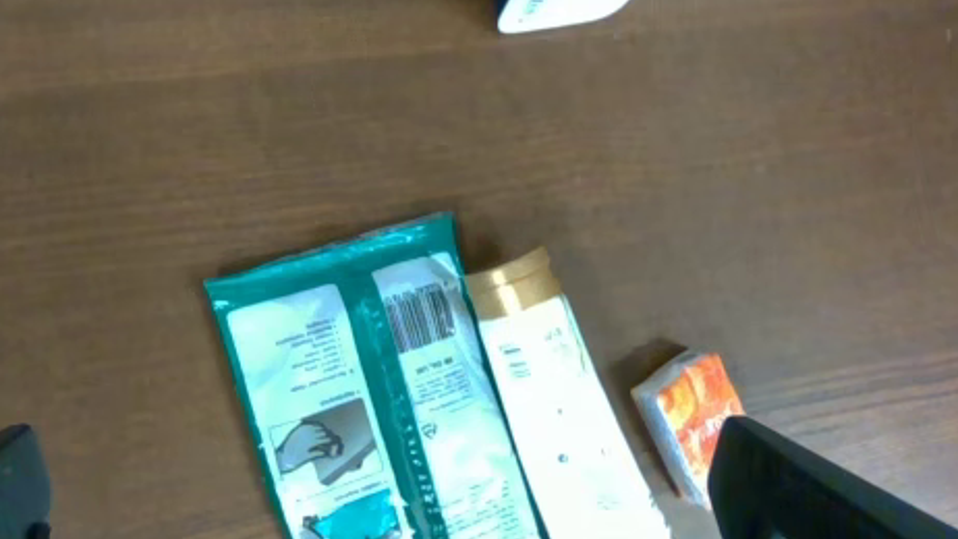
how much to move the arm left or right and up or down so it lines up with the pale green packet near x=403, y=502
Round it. right by 1 cm; down by 21 cm
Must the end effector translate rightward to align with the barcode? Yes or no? yes
